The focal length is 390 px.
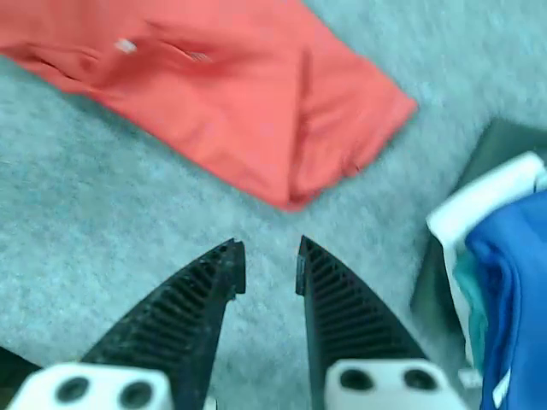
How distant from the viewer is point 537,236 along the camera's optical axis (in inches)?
8.32

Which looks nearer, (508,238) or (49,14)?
(508,238)

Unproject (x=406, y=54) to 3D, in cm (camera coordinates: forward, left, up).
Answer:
(25.9, -9.2, 9.7)

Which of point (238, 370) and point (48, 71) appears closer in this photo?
point (48, 71)

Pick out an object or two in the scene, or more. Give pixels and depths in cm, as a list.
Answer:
- small white tag (125, 44): 20.2 cm

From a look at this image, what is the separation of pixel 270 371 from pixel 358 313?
0.718 ft

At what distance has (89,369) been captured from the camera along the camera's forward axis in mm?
77

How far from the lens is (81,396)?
0.236 feet

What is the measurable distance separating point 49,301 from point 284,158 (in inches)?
7.45

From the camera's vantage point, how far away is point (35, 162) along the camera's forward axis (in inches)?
9.92

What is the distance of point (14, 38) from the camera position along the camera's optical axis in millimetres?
225

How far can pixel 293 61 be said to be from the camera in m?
0.226

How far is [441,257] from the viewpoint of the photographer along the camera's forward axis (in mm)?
271

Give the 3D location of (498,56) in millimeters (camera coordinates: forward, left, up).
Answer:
(264, -156, 98)

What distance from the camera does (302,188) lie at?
0.800 ft

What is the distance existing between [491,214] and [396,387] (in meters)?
0.171

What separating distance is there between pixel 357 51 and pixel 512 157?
5.02 inches
